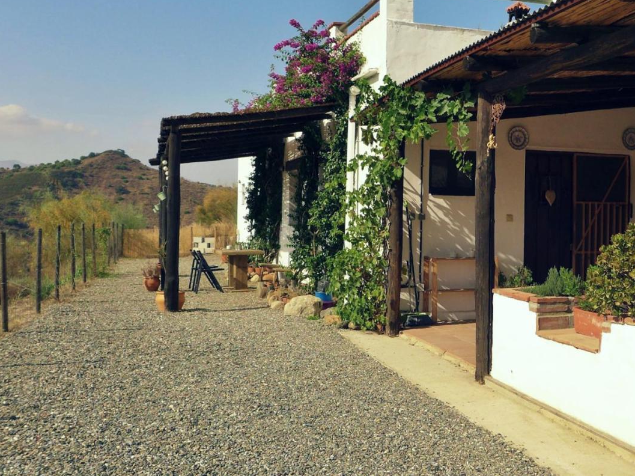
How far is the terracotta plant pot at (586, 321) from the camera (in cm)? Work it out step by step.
Edge pixels: (573, 318), (603, 327)
Actual size: about 23.6 cm
Size in the image = sqrt((603 - 573)^2 + (327 - 318)^2) = 31 px
Focal length: about 630 px
Depth = focal length * actual size / size in the image = 630 * 23.6 / 31 = 479.6 cm
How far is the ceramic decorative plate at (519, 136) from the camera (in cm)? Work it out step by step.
Edge pixels: (518, 125), (518, 150)
Actual size: about 34.1 cm
Size in the image = 150 - 125 = 25 px
Depth = focal length * actual size / size in the image = 630 * 34.1 / 25 = 859.3 cm
